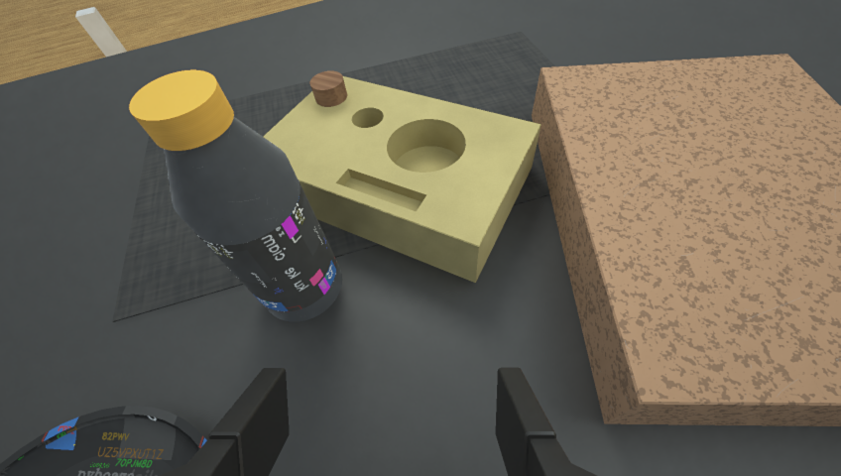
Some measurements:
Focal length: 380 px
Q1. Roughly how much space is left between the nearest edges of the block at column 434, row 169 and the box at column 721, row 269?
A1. 0.9cm

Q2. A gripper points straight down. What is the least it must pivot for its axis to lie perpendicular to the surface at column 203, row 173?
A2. 65 degrees

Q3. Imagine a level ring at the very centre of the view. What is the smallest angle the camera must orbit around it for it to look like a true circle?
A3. 36 degrees

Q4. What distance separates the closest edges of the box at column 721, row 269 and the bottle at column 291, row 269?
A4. 14.4cm

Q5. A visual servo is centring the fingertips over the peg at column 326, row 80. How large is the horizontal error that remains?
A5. 24.4cm

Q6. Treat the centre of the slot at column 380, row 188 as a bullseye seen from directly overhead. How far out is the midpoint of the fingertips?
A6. 13.6cm

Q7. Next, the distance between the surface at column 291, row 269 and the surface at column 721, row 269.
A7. 21.1cm

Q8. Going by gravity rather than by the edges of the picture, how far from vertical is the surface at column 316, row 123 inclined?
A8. 90 degrees

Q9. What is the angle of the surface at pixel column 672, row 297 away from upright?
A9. 90 degrees

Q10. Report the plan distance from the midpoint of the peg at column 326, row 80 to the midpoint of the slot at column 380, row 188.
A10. 11.0cm

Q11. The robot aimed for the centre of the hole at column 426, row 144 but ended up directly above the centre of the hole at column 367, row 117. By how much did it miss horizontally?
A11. 5.4cm

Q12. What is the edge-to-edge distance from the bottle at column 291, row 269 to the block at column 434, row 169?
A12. 2.3cm

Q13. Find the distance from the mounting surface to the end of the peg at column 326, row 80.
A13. 1.5cm

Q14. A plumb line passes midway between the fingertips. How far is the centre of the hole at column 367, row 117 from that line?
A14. 21.0cm

